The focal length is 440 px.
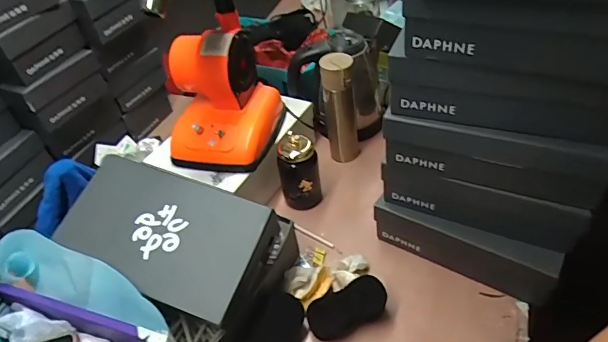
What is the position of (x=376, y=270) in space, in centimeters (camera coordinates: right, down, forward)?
(12.5, 17.1, 75.9)

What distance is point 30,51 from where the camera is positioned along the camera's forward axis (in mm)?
797

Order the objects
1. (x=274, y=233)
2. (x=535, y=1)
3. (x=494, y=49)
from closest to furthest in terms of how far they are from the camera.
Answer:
(x=535, y=1) < (x=494, y=49) < (x=274, y=233)

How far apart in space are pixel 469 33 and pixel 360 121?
57.5 cm

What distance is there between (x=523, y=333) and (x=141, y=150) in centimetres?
80.4

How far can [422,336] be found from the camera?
0.677 meters

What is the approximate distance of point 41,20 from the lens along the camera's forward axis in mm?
806

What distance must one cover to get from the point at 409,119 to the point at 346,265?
0.917ft

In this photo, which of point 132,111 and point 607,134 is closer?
point 607,134

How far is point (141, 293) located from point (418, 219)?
0.428m

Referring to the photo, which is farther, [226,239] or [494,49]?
[226,239]

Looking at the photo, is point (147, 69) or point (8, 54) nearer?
point (8, 54)

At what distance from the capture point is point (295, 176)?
840 mm

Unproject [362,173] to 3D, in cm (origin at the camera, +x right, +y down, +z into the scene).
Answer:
(12.4, 0.6, 92.9)

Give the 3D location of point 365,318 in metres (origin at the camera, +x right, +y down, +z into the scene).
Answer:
(0.097, 0.232, 0.698)

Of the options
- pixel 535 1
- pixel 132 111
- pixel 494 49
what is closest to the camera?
pixel 535 1

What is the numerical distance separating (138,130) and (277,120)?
421 millimetres

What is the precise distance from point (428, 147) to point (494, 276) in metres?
0.251

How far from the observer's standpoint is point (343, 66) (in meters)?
0.821

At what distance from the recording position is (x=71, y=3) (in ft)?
2.764

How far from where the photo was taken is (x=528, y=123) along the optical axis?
0.534 m

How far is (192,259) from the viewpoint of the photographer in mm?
648

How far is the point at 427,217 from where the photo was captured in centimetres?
71.4
